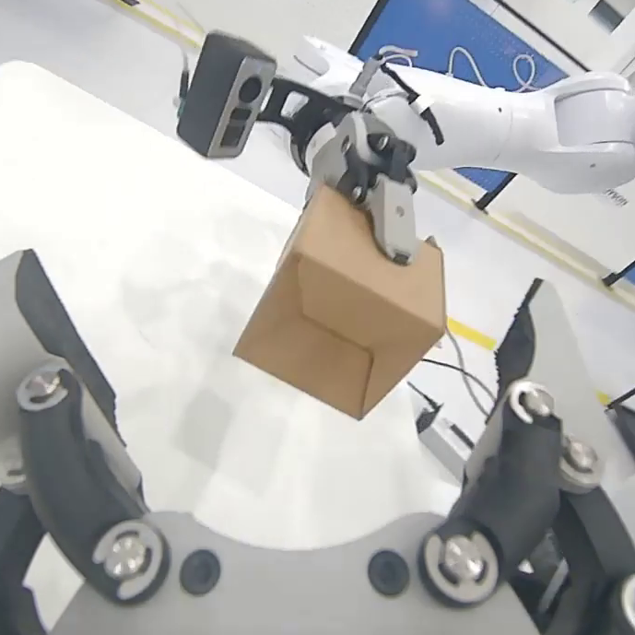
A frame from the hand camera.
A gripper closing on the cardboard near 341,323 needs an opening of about 8.0cm.
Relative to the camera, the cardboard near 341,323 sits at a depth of 21.0cm.
